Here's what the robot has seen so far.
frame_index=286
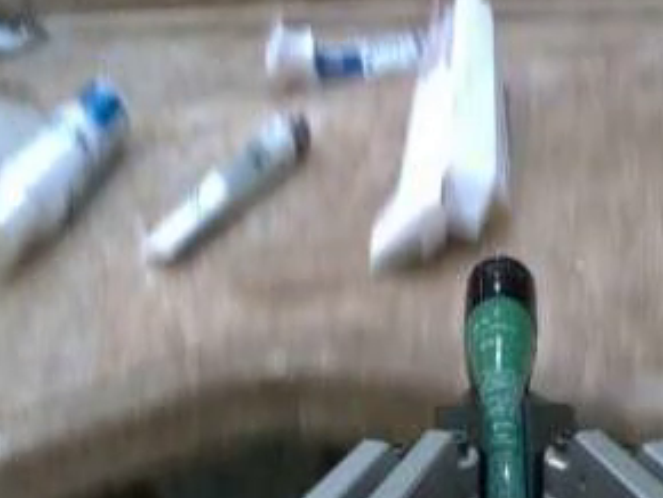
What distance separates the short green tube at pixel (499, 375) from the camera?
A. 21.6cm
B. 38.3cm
A.
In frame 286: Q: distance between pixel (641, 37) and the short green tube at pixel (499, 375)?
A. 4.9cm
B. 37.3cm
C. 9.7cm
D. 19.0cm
B.
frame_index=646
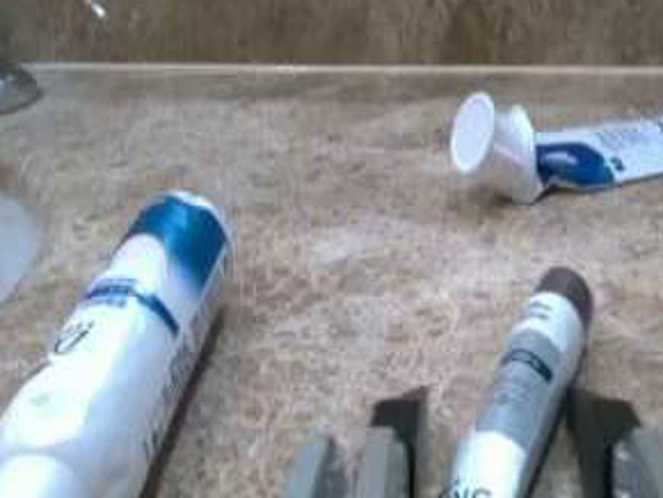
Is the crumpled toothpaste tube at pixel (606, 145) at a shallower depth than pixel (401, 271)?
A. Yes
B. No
B.
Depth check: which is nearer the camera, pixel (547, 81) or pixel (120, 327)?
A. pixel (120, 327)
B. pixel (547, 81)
A.
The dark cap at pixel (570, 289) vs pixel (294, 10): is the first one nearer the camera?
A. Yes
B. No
A.
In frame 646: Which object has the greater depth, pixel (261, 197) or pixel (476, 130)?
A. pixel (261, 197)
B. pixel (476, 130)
A.
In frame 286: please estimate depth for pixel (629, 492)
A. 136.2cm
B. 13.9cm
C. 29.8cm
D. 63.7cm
B.
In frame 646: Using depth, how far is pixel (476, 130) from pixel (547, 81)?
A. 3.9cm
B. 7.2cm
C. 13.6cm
C.
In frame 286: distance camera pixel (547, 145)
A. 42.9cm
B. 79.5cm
A.
